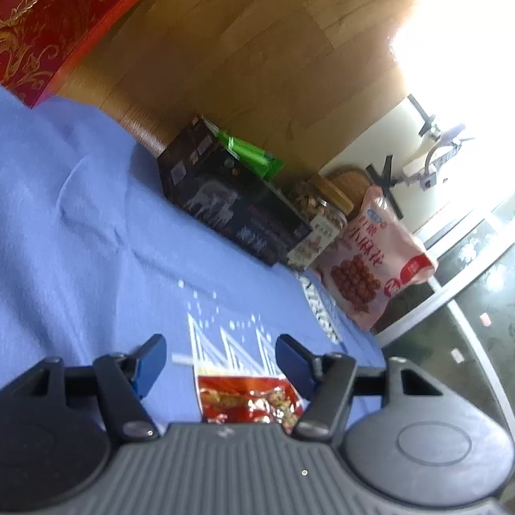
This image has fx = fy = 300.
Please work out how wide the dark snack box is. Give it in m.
I'd say 0.080 metres.
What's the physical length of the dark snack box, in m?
0.220 metres, roughly.
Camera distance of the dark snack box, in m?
Roughly 0.295 metres from the viewpoint.
